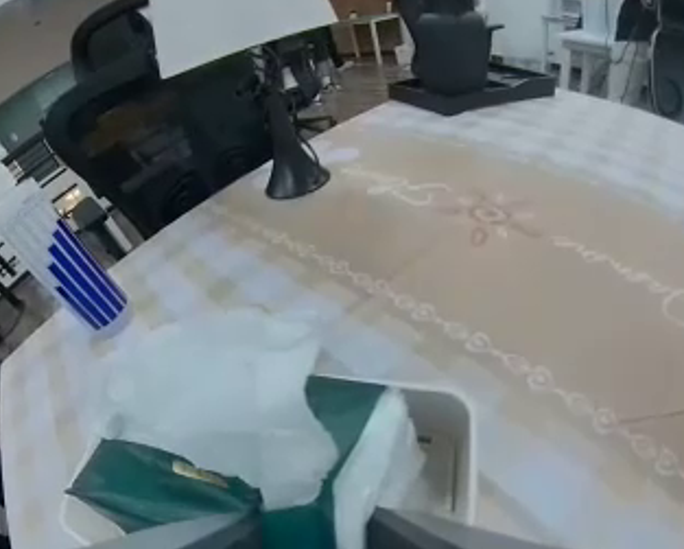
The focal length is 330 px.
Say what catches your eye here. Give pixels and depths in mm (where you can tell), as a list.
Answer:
- white holder (460, 434)
- green tissue pack (169, 488): 90 mm

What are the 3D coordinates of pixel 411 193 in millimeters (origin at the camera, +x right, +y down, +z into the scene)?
(85, -100, 409)

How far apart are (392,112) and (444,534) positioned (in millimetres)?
726

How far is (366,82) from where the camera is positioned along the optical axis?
4.172 metres

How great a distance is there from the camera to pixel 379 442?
0.100 meters

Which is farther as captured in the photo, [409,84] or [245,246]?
[409,84]

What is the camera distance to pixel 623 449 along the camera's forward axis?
0.150m

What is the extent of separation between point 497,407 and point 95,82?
70.8 centimetres

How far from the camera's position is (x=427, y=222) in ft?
1.174

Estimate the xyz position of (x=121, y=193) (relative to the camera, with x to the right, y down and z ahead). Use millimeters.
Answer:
(-435, -180, 595)

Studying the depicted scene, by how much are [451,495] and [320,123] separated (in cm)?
320.0

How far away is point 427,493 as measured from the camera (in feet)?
0.500

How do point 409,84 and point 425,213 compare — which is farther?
point 409,84

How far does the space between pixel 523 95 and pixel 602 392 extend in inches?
26.55

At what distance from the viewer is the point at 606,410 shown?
17.2cm

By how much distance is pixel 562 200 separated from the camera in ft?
1.158

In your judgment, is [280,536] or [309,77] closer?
[280,536]

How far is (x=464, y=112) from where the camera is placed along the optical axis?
2.006 feet
